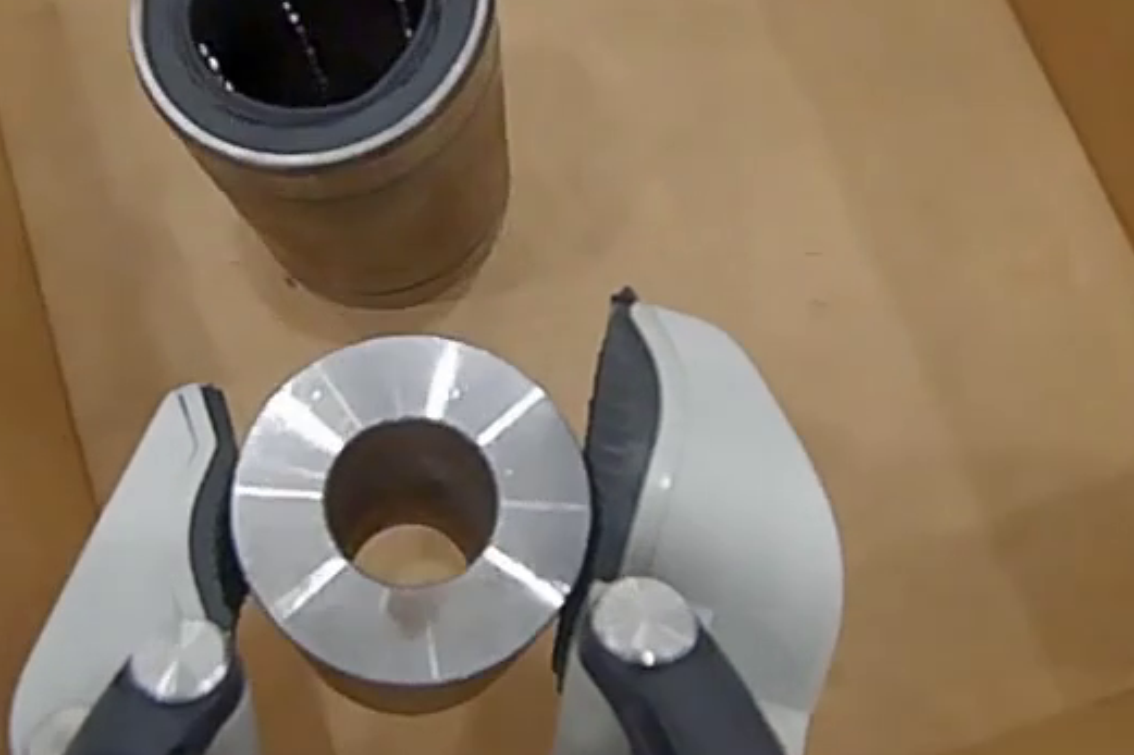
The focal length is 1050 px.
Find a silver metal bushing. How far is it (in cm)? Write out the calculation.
Pixel: (299, 475)
Opposite edges: (289, 378), (532, 640)
Apparent span = √((532 − 289)² + (640 − 378)²) = 357 px
Actual span ≈ 3.7 cm
Distance from the camera = focal length × actual span ÷ apparent span = 1050 × 3.7 ÷ 357 = 10.9 cm
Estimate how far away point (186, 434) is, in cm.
11.3
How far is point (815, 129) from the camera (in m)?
0.198
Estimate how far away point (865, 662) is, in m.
0.180
